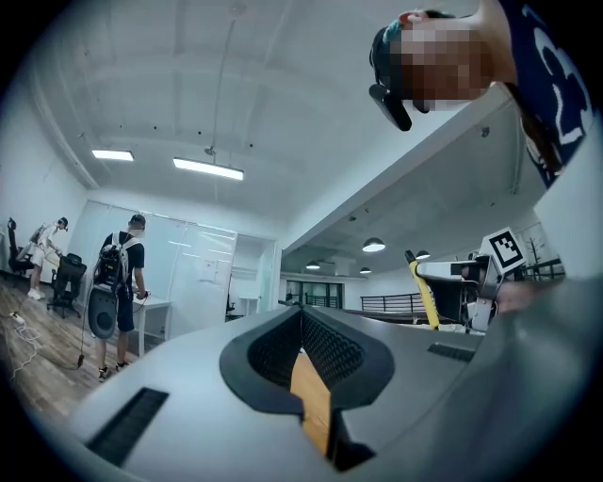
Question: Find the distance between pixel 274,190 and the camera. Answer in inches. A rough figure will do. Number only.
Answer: 145

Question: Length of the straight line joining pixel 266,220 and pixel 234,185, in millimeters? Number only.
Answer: 1249

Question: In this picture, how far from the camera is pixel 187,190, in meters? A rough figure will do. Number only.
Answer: 2.87

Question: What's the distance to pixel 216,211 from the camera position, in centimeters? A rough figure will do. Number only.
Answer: 308

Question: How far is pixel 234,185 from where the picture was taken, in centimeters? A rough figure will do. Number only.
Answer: 334

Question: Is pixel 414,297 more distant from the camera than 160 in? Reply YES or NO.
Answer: YES.

